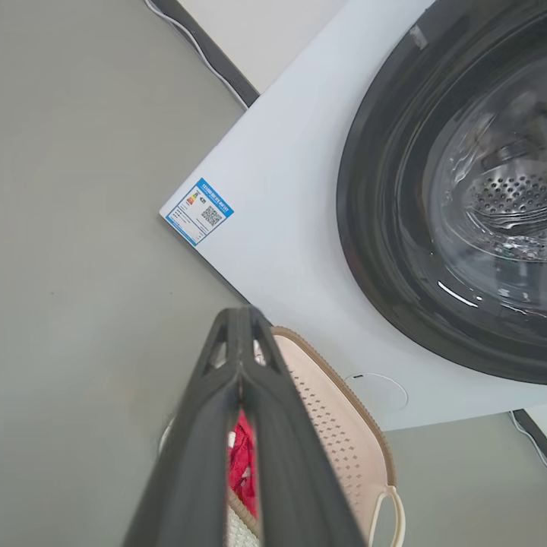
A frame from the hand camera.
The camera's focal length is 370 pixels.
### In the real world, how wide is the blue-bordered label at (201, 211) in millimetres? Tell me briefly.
About 70 mm, judging by the image.

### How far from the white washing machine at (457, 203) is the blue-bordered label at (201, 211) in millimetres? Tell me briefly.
Approximately 358 mm.

